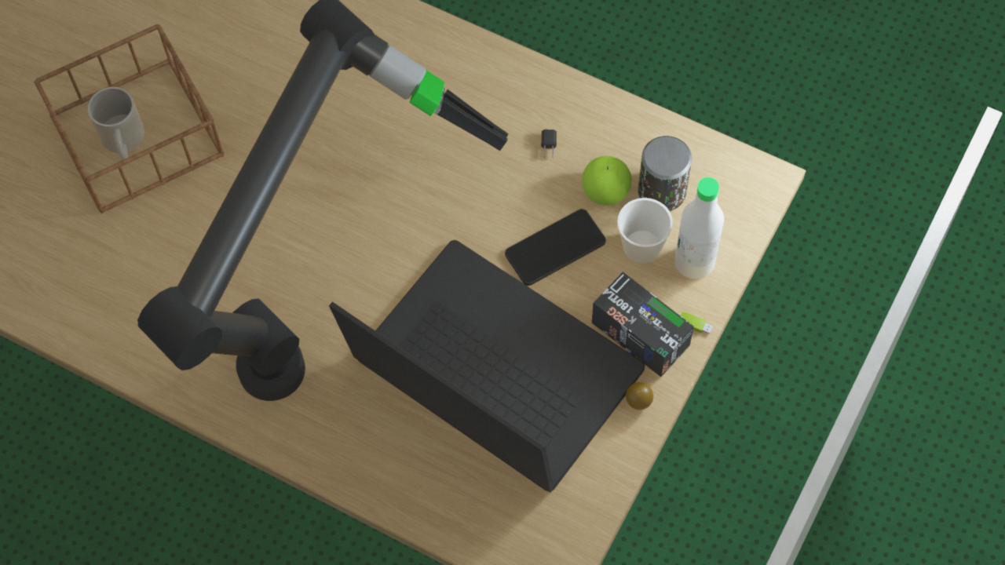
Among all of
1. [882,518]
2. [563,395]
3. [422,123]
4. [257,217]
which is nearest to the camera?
[257,217]

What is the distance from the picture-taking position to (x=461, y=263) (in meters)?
2.64

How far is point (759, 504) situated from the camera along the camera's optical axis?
3.43m

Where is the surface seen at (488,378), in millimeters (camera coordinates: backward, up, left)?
(-2559, -139, 20)

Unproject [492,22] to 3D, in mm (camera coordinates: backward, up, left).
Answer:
(-3926, 576, 22)

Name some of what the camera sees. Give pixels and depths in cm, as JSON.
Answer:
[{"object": "mug", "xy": [116, 120], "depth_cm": 276.7}, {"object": "phone", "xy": [555, 246], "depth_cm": 265.4}]

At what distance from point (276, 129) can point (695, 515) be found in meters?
1.37

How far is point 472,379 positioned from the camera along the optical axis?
2.56m

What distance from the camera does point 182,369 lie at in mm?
2265

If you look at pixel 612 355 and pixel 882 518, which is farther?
pixel 882 518

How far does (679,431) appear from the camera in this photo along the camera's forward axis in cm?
350.2

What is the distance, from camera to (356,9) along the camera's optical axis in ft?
9.37

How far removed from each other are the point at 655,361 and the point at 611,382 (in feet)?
0.24

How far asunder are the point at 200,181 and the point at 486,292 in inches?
18.96

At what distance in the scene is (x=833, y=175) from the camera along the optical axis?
147.46 inches

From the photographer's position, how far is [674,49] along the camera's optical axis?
3888 millimetres

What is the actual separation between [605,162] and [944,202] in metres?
0.54

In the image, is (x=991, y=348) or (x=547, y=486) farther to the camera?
(x=991, y=348)
